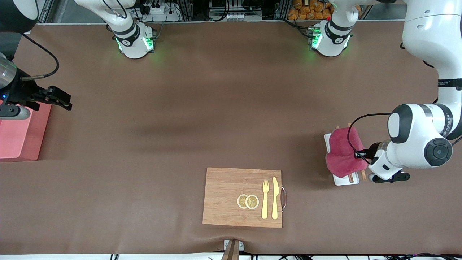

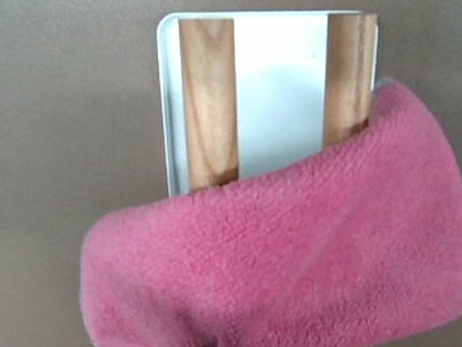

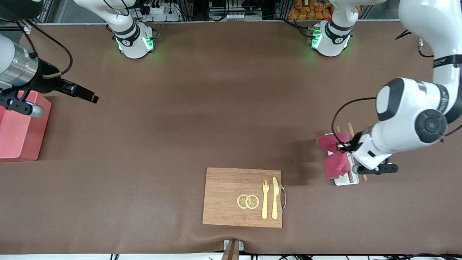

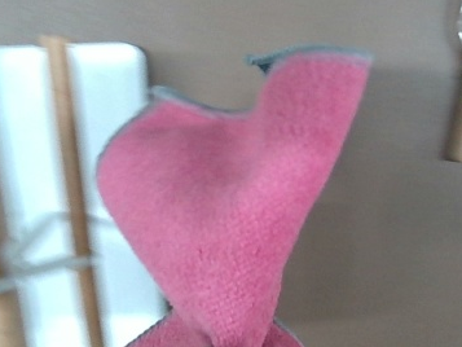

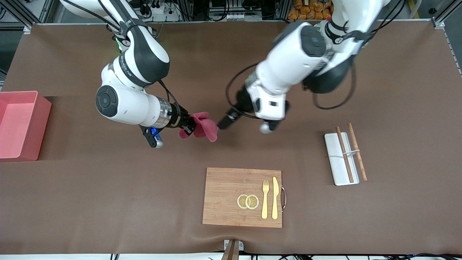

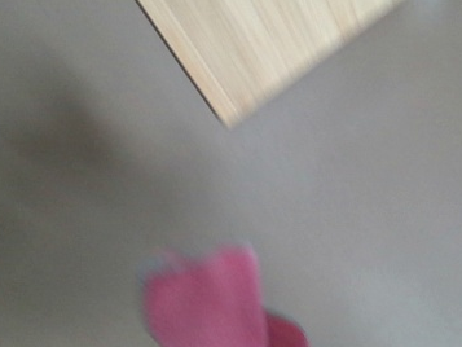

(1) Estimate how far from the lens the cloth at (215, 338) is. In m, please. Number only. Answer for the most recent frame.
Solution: 0.201
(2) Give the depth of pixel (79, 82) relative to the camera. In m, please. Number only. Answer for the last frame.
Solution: 0.470
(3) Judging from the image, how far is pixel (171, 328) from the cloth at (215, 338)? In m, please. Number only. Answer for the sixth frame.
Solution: 0.020
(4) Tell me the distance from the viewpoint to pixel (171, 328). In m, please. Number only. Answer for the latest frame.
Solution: 0.208
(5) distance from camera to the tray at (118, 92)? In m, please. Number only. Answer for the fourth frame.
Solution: 0.355
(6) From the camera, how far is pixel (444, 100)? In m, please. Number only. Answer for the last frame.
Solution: 0.615
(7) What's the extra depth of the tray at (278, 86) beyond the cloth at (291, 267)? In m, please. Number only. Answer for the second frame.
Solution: 0.097
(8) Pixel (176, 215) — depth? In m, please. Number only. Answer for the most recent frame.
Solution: 0.553
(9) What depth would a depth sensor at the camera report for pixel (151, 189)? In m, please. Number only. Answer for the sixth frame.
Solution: 0.531
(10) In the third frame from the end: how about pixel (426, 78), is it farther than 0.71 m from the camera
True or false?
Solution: False
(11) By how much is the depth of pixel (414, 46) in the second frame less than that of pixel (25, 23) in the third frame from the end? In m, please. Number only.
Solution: 0.106
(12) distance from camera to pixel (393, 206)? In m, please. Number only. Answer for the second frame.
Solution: 0.165
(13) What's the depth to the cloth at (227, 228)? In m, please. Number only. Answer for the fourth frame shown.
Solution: 0.147
